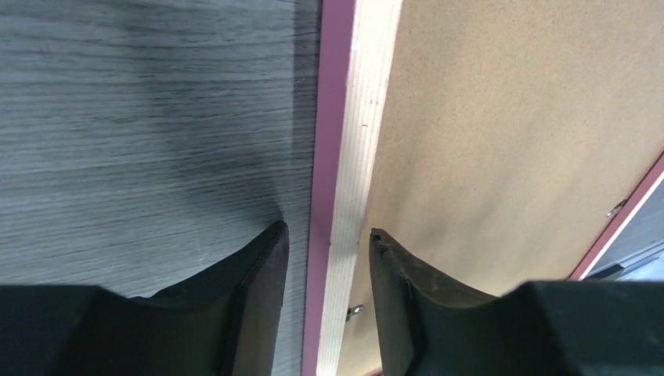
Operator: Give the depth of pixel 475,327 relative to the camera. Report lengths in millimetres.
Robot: Around 45 mm.
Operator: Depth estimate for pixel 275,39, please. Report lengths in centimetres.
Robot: Around 10.4 cm.
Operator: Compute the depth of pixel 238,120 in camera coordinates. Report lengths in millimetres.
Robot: I'd say 113 mm.
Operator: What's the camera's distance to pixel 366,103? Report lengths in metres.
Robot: Roughly 0.111 m from the viewpoint.
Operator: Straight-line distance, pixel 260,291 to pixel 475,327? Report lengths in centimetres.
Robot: ~5.9 cm
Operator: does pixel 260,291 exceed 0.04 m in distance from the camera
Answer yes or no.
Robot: Yes.
